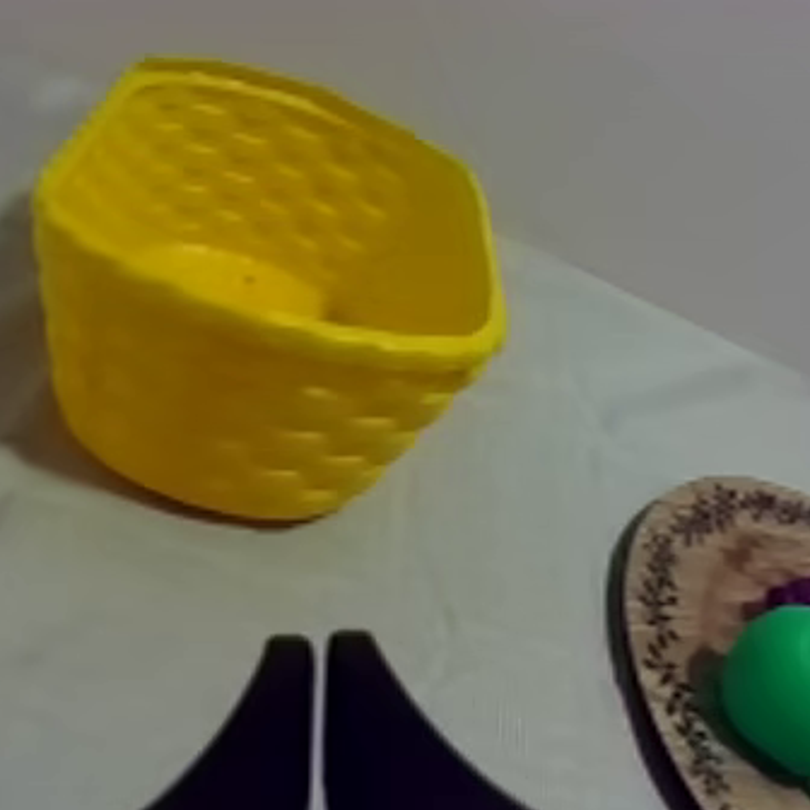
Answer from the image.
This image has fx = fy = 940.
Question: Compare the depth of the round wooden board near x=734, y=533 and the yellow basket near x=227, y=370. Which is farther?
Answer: The round wooden board.

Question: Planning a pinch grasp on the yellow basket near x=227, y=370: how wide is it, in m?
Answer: 0.173 metres.

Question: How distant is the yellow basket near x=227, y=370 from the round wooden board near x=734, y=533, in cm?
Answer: 32.6 centimetres.

